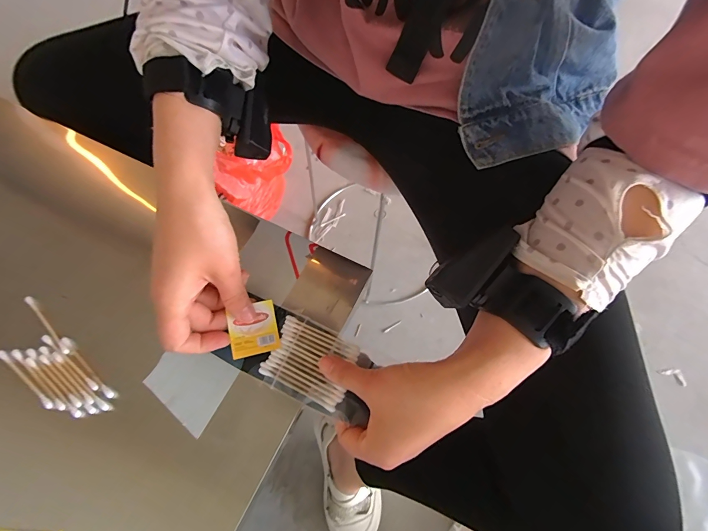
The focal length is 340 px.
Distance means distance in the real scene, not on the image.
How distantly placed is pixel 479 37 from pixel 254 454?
35.2 centimetres

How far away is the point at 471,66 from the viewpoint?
265 mm

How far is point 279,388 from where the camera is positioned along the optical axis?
28.3 centimetres

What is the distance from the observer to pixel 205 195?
9.38 inches

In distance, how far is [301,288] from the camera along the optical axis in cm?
31.7

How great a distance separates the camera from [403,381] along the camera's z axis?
23.1 cm

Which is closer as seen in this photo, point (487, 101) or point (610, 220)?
point (610, 220)

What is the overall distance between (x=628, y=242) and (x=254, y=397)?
284 millimetres

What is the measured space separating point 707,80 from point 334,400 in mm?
303

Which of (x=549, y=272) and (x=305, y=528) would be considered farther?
(x=305, y=528)

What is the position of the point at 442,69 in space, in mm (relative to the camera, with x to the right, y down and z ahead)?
(74, -164, 286)

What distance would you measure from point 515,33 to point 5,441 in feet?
2.56

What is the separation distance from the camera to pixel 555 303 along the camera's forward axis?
0.21m

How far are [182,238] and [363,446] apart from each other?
19.4 centimetres

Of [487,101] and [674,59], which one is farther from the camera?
[487,101]

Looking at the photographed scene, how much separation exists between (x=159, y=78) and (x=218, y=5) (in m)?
0.06

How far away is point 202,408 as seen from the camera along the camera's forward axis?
276 mm

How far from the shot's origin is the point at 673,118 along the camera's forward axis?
7.51 inches

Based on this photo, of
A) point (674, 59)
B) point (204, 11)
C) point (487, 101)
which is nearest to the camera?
point (674, 59)

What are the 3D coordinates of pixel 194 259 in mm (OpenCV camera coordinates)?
(-110, -4, 236)

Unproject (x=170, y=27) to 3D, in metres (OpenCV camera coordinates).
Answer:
(-0.118, -0.153, 0.219)

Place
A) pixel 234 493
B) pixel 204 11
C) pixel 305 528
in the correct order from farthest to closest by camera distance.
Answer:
pixel 305 528 → pixel 234 493 → pixel 204 11

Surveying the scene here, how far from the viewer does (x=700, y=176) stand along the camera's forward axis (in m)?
0.20
